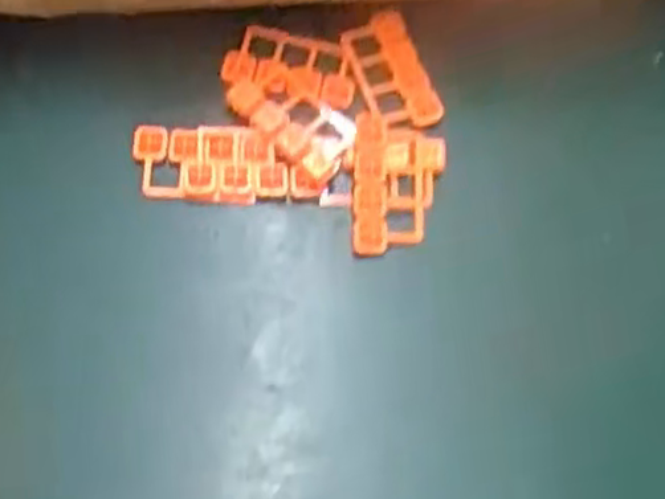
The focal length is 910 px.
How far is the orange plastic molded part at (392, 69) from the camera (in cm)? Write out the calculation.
Opposite edges: (375, 12), (430, 130)
True size ~ 5.3 cm
Apparent size = sqrt((430 - 375)**2 + (130 - 12)**2) = 130 px
Depth = focal length * true size / apparent size = 910 * 5.3 / 130 = 37.1 cm
